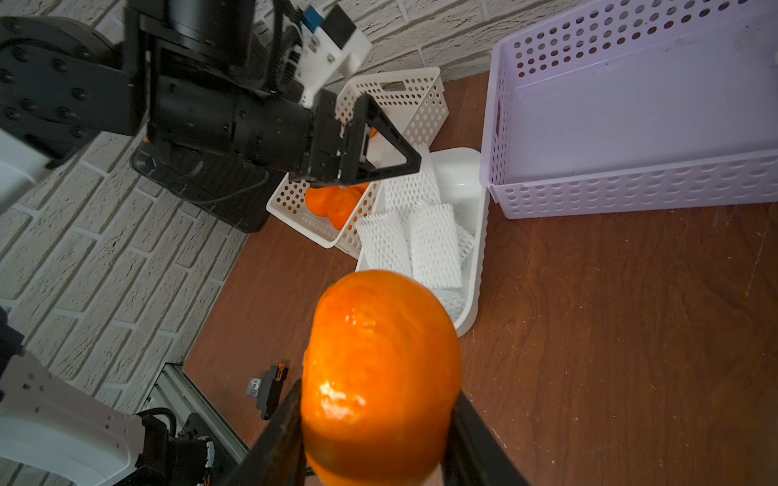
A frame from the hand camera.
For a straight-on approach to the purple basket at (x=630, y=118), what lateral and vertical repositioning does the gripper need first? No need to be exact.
right 30 cm, up 6 cm

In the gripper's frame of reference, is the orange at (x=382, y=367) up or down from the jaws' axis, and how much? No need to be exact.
up 3 cm

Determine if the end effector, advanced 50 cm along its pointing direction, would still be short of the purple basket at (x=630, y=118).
nope

